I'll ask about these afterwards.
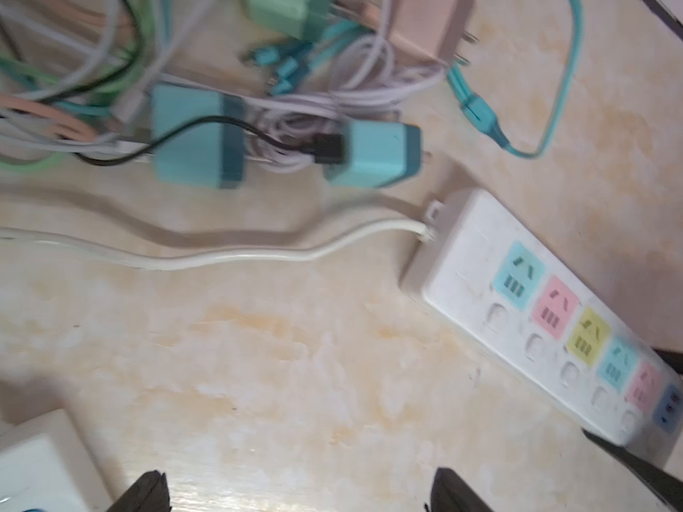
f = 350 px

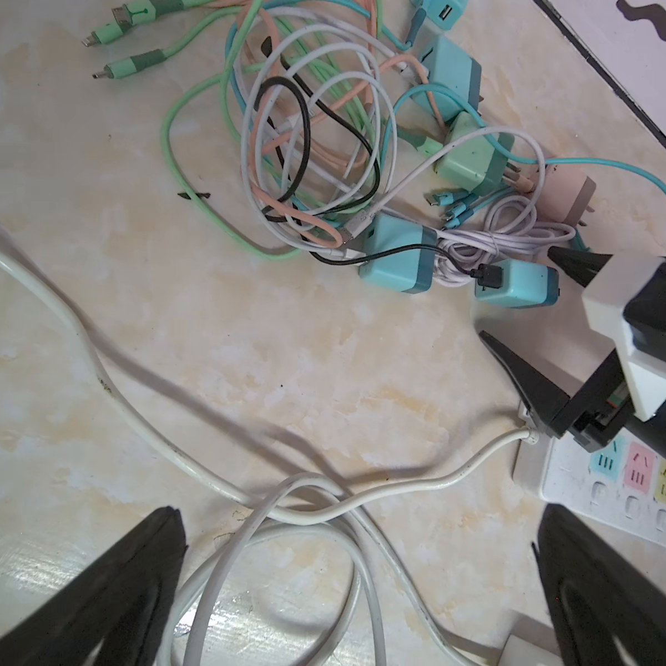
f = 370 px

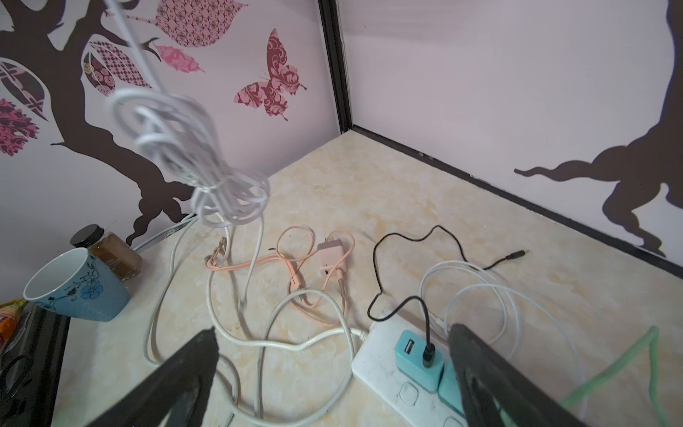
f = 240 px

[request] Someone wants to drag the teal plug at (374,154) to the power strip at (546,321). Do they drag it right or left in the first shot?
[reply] Right.
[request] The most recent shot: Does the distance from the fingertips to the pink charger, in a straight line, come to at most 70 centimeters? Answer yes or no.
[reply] Yes.
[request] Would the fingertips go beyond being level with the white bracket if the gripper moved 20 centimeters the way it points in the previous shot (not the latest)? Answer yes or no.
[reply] Yes.
